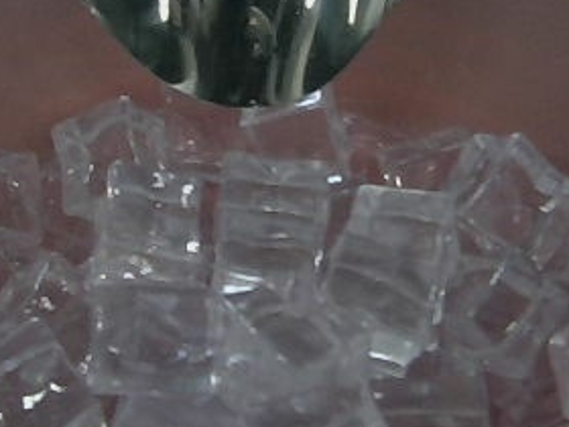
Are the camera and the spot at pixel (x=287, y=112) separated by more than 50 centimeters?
No.
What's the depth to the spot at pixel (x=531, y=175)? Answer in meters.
0.221 meters.
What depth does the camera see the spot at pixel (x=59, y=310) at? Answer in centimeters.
18.9 centimeters.
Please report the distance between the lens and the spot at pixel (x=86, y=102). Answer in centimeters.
26.3 centimeters.
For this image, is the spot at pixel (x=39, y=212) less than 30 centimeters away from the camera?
Yes.
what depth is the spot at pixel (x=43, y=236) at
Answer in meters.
0.216 meters.
